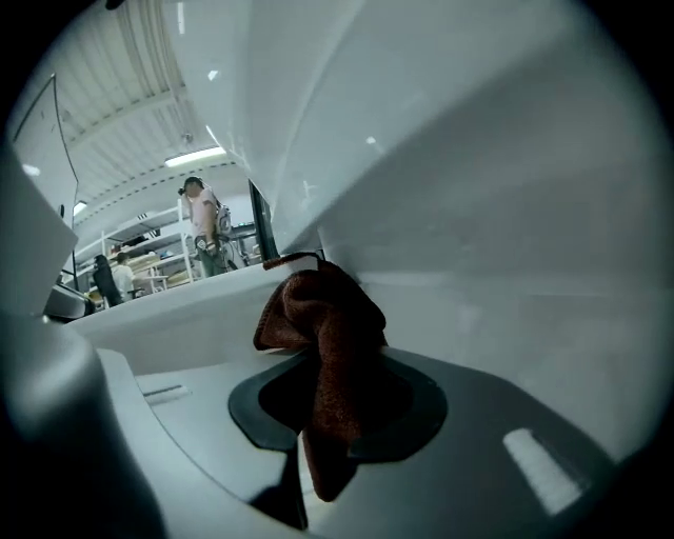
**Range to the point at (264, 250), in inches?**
roughly 26.4 in

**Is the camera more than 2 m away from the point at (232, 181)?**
yep

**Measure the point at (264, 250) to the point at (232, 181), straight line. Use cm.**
roughly 352.1 cm

